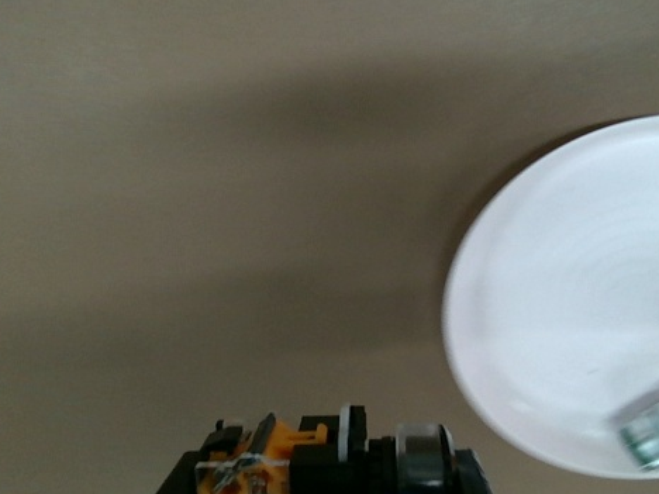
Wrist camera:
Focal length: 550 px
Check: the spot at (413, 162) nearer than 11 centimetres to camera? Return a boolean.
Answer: False
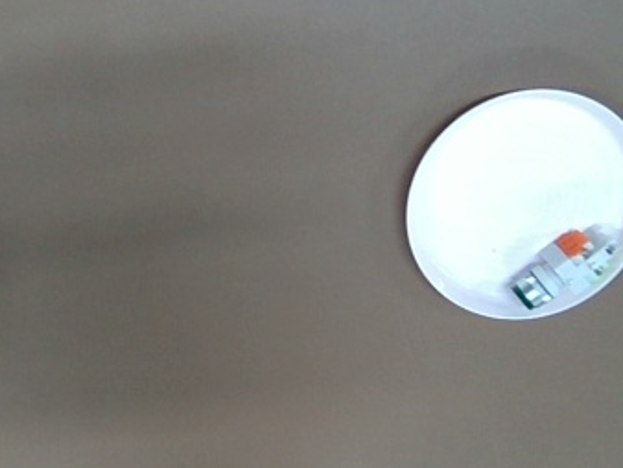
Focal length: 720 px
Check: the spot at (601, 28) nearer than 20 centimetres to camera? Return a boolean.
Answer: False
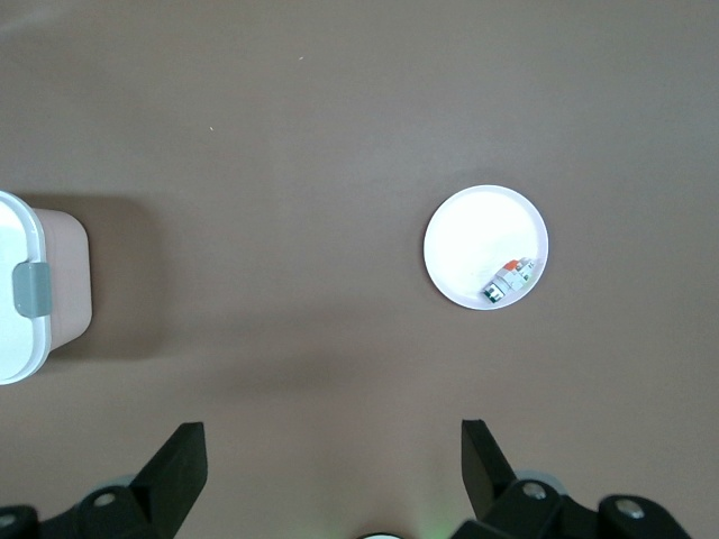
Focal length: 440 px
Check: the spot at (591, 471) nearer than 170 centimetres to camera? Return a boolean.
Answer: True
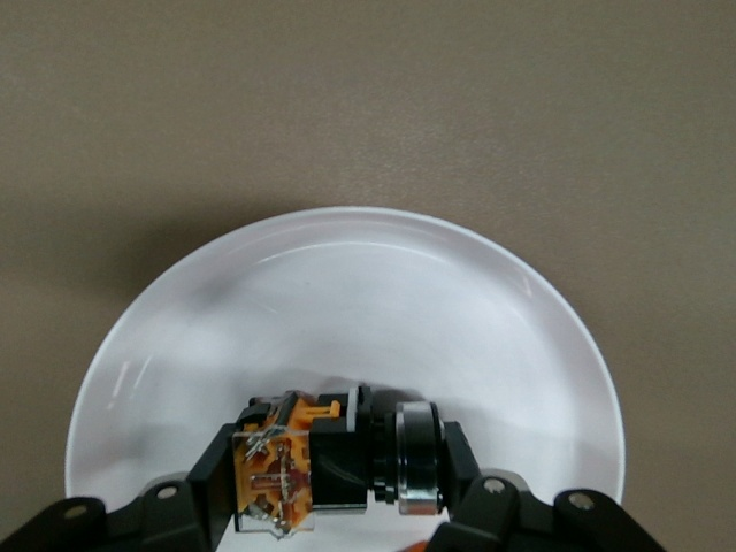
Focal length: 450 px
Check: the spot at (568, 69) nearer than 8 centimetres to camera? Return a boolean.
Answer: False
